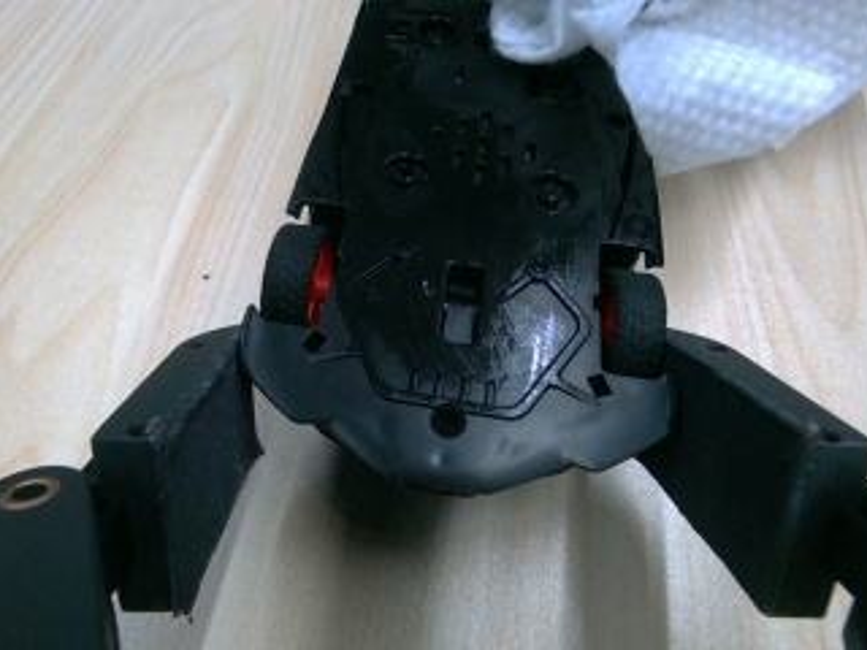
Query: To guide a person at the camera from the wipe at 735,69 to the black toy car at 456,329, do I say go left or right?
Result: left
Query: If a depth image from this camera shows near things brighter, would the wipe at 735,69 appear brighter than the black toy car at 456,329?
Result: no
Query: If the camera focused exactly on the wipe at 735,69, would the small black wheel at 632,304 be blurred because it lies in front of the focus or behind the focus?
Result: in front of the focus
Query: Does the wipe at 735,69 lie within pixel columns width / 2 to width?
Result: yes
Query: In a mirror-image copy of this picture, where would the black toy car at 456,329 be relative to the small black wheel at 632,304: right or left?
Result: right
